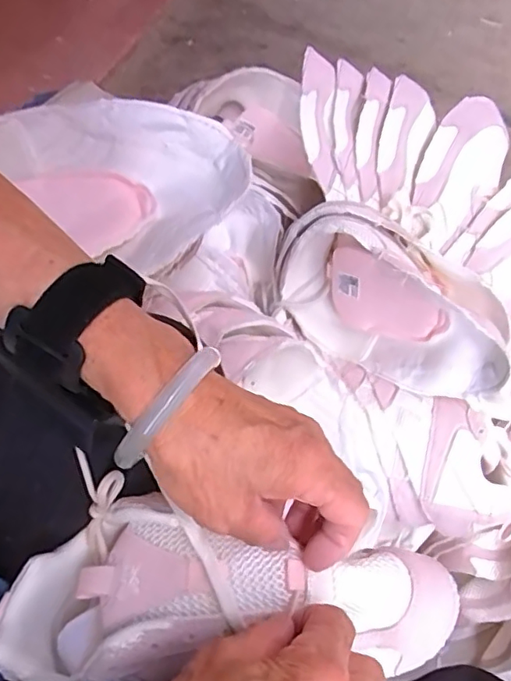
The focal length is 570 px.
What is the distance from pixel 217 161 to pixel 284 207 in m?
0.20

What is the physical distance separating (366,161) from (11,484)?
44.2cm

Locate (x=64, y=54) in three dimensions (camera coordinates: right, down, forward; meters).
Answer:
(-0.390, -0.590, 1.293)

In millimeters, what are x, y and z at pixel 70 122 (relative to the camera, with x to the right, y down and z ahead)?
(-133, -158, 449)

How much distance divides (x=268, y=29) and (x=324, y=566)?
1301mm

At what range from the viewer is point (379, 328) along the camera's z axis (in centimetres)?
54.0

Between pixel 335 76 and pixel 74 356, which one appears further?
pixel 335 76

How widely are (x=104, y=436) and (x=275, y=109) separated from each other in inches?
22.93

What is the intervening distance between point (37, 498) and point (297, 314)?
31.9cm

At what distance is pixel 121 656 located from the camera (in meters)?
0.27

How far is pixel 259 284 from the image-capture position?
23.84 inches

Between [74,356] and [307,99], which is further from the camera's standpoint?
[307,99]

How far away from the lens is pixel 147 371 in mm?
240

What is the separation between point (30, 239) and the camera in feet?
0.81

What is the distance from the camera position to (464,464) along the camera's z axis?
1.565 feet

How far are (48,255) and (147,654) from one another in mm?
191

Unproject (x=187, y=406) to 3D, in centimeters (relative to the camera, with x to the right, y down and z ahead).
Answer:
(-2.7, 2.9, 24.2)

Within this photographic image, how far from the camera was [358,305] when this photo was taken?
547mm

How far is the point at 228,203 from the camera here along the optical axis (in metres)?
0.40

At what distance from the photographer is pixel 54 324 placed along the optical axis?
0.796 feet
